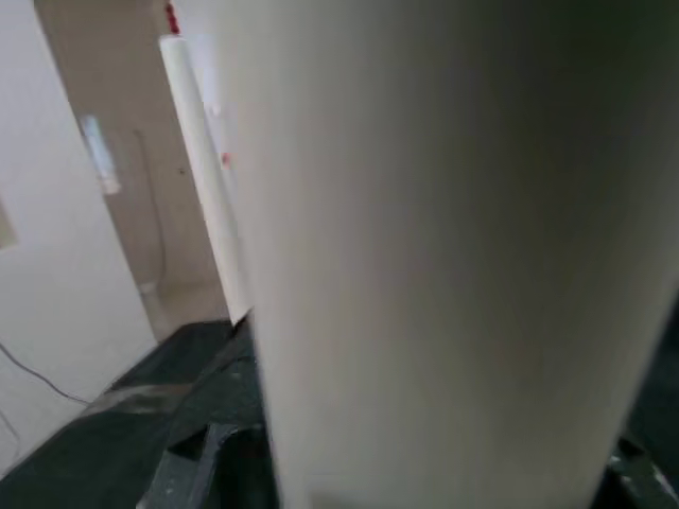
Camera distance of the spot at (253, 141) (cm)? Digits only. 4.8
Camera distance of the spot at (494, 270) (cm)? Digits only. 4.6
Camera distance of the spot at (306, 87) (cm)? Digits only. 4.2
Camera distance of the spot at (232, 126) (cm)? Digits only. 4.9
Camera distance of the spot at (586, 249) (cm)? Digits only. 4.5
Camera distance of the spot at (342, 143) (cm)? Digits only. 4.3
